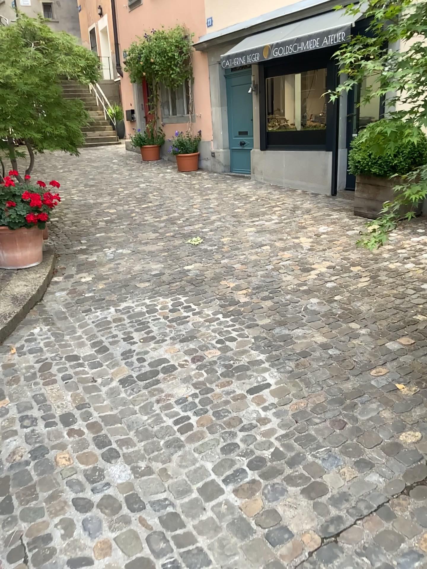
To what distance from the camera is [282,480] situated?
80.2 inches

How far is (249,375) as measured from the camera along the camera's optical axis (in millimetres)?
2811

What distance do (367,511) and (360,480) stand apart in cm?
16

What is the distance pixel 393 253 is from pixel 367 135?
3.06 m

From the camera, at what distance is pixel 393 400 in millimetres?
2512

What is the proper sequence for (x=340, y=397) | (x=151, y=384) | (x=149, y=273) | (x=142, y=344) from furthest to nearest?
(x=149, y=273), (x=142, y=344), (x=151, y=384), (x=340, y=397)

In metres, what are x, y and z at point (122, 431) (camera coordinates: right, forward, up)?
(-0.45, 2.37, -0.76)

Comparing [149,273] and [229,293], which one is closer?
[229,293]

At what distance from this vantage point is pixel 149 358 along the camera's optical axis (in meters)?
3.05

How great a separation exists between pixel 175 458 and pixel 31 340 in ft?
5.30

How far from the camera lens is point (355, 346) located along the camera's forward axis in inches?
120

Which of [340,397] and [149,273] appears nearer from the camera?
[340,397]

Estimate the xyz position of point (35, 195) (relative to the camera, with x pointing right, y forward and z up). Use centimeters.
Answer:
(-164, 440, 77)

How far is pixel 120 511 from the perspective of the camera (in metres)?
1.90

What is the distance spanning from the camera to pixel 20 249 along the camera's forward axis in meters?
4.43

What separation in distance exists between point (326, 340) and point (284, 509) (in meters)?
1.44

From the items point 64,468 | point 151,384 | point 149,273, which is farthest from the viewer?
point 149,273

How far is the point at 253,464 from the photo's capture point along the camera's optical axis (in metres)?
2.13

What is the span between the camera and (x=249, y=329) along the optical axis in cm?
335

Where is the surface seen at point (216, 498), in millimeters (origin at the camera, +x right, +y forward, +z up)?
(13, 1968, -913)

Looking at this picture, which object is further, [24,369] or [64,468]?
[24,369]

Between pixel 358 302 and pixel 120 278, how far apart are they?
2.13 meters

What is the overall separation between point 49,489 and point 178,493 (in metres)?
0.55
